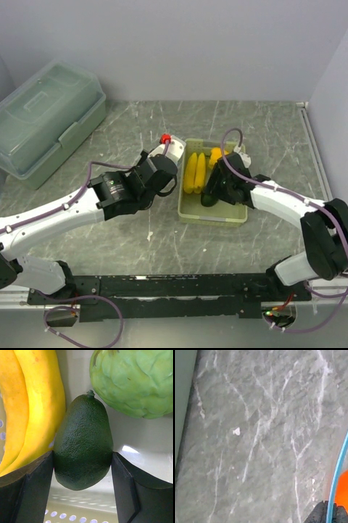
Input: Please tell me the depth of the surface at (x=248, y=474) as seen from the camera. Roughly is fine. Reply in plain English.
Output: 0.47 metres from the camera.
Input: the surface at (x=198, y=497) vs the surface at (x=330, y=416), which is further away
Reply in plain English.
Output: That would be the surface at (x=198, y=497).
Input: Please tell me the depth of the surface at (x=248, y=473) as seen from the camera. Roughly is fine. Reply in plain English.
Output: Its depth is about 0.47 metres.
Input: How far from the camera would you say the surface at (x=184, y=473) is? Roughly is fine. Reply in plain English.
Output: 0.54 metres, roughly.
Input: The surface at (x=221, y=508) — depth? Roughly is fine. Reply in plain English.
Output: I'd estimate 0.49 metres.
Input: distance the surface at (x=330, y=416) and the surface at (x=248, y=473)
Roughly is fine. Reply in plain English.
Output: Around 0.13 metres, point to point.
